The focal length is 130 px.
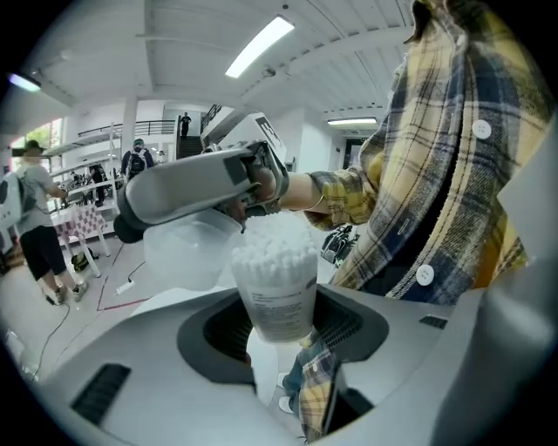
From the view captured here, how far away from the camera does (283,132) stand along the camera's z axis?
320.9 centimetres

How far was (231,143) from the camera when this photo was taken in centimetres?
13.6

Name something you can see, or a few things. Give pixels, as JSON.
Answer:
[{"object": "clear round plastic lid", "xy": [185, 253]}, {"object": "clear plastic cotton swab pot", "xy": [276, 292]}]

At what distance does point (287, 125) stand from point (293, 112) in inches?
14.19

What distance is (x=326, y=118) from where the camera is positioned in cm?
293.2

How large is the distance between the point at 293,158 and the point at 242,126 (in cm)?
346.6

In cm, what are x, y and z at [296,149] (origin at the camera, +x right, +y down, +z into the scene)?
(41.8, -183.7, 305.7)

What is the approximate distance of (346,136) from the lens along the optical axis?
150.91 inches

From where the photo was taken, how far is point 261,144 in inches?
4.55

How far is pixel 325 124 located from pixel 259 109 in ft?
6.287

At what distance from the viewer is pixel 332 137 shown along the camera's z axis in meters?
3.610

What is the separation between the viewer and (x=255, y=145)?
0.112 metres

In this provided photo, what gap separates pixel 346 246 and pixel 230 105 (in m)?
3.709

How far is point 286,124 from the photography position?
3.082 m

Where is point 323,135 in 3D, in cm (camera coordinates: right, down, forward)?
(123.4, -251.2, 331.1)
